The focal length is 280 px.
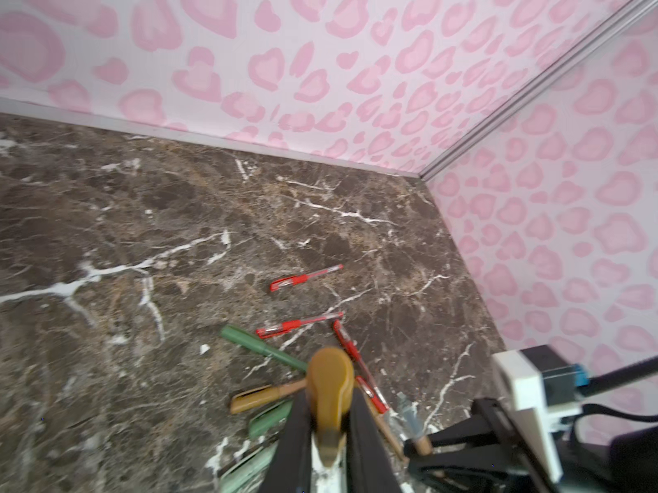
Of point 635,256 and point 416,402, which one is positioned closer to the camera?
point 416,402

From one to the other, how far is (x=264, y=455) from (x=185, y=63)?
460mm

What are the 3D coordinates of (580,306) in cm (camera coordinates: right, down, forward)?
(61.5, 13.8, 68.0)

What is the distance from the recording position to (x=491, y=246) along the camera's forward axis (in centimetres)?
81.4

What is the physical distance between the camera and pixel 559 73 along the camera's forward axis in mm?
656

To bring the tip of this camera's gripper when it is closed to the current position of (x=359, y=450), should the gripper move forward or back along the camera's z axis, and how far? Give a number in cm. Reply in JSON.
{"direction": "back", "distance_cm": 2.8}

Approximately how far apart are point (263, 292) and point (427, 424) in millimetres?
351

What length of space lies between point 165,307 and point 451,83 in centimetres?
66.0

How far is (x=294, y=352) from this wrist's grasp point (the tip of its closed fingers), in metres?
0.30

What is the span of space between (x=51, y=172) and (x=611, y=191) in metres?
1.00

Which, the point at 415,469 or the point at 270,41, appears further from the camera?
the point at 270,41

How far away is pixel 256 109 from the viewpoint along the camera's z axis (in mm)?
468

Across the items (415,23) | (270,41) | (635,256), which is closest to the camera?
(270,41)

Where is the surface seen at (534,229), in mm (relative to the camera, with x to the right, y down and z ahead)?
(544, -43, 736)

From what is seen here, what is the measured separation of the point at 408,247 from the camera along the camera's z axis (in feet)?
2.19

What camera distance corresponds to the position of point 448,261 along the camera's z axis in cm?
75.4

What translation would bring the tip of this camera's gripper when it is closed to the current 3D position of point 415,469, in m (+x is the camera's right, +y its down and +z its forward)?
(0.077, 0.129, 0.145)

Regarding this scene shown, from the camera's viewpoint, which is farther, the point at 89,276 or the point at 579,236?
the point at 579,236

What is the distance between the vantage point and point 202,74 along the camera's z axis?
1.261 feet

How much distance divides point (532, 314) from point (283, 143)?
0.77 m

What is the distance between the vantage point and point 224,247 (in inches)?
15.17

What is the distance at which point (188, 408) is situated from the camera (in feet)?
0.94

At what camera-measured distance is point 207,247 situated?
0.37 m

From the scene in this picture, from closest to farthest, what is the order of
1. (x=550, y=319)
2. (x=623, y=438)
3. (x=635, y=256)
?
(x=623, y=438), (x=635, y=256), (x=550, y=319)

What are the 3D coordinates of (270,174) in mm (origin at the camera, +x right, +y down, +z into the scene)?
(-106, -122, 499)

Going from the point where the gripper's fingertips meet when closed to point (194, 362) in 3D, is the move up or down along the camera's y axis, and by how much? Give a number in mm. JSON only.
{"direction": "down", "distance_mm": 70}

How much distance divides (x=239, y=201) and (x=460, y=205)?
704 mm
